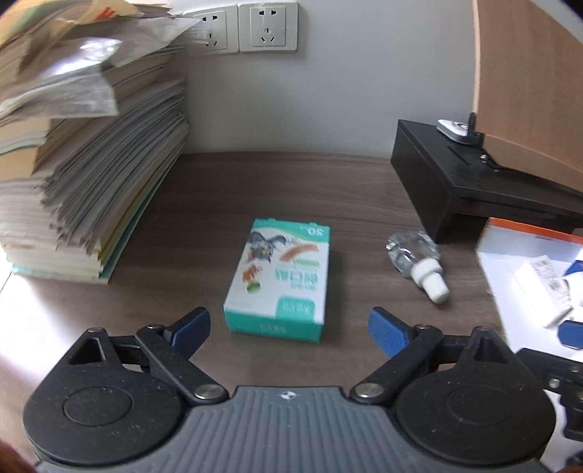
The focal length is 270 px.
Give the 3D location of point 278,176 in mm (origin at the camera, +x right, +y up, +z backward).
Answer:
(-16, 100, -369)

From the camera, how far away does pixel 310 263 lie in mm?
214

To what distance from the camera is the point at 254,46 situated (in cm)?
31.4

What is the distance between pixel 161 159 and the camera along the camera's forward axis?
33.0 centimetres

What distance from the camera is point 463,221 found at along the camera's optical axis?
0.31m

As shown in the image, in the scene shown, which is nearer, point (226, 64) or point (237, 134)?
point (226, 64)

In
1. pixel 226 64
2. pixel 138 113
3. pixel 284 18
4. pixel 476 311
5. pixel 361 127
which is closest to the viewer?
pixel 476 311

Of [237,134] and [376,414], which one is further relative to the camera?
[237,134]

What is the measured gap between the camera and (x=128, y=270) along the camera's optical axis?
245 millimetres

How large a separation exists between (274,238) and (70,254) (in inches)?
8.18

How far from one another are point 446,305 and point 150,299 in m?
0.27

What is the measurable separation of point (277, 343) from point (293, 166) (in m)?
0.27

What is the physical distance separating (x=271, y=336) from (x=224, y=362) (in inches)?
1.61

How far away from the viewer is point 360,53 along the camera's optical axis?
0.32 meters

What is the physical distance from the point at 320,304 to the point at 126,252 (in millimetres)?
220

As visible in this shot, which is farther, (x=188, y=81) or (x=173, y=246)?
(x=188, y=81)

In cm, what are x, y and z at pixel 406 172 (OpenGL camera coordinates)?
(16.2, 10.6, -34.5)

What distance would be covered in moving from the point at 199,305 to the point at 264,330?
0.214 feet

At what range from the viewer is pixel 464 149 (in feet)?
0.96

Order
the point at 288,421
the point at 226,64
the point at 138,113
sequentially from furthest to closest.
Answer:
the point at 226,64 → the point at 138,113 → the point at 288,421

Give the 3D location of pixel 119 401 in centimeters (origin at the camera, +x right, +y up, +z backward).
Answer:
(-4.2, -3.7, -4.9)

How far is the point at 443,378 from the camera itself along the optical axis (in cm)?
5.9

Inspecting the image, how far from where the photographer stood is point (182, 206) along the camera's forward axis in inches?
12.58
